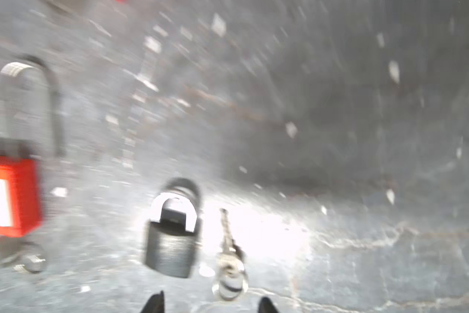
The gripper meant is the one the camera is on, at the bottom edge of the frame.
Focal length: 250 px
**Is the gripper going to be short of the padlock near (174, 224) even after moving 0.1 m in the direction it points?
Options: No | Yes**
No

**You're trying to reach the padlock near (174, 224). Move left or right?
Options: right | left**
left

